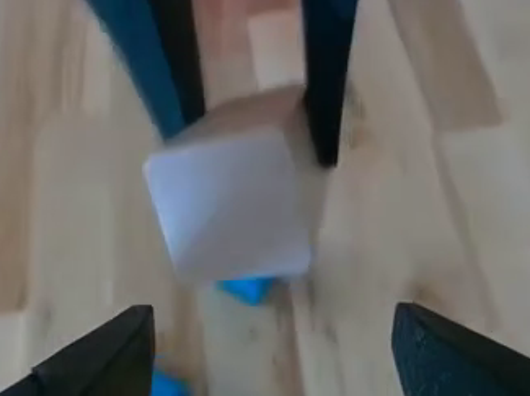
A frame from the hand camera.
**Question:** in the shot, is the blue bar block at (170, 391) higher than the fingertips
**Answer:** No.

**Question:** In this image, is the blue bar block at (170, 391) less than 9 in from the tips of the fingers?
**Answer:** Yes.

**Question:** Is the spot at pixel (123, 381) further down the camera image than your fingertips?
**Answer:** Yes.

